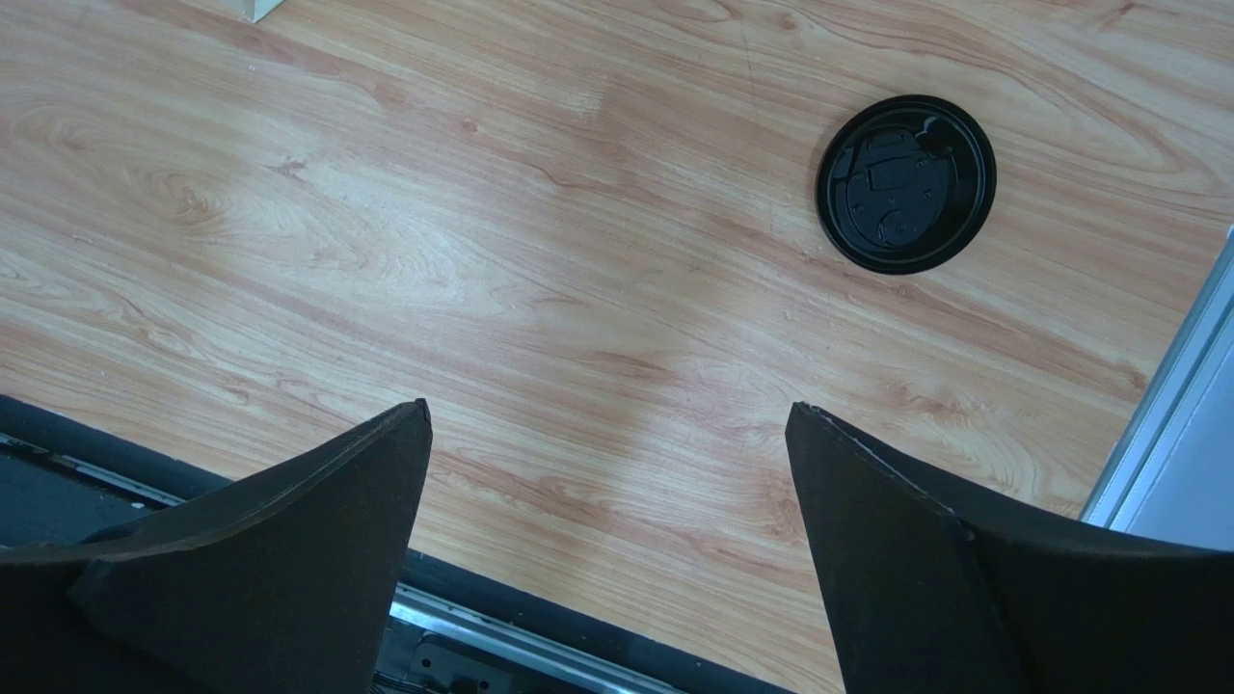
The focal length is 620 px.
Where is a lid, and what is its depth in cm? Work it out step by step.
Location: (906, 174)
Opposite edges: (817, 184), (995, 184)
Size in the image = 995 - 817 = 178 px
Physical size ≈ 9.1 cm
Depth = focal length · physical size / size in the image = 620 · 9.1 / 178 = 31.7 cm
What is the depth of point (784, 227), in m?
0.349
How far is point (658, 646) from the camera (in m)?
0.399
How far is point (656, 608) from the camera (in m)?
0.392
